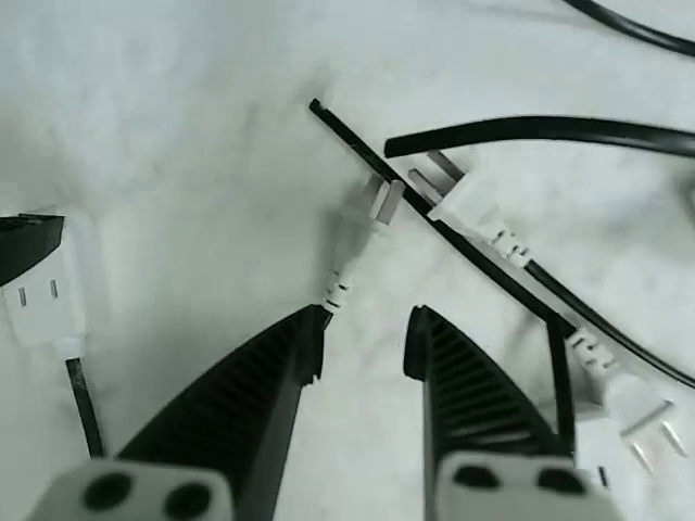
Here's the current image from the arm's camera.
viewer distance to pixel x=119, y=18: 199 millimetres.
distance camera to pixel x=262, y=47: 195 millimetres.
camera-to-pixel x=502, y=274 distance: 177 millimetres.
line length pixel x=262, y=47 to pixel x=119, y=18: 60 millimetres.
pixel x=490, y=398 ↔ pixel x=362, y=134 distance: 121 millimetres.
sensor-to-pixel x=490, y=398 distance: 98 millimetres.
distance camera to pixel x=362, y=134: 188 millimetres.
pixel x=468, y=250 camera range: 179 millimetres.
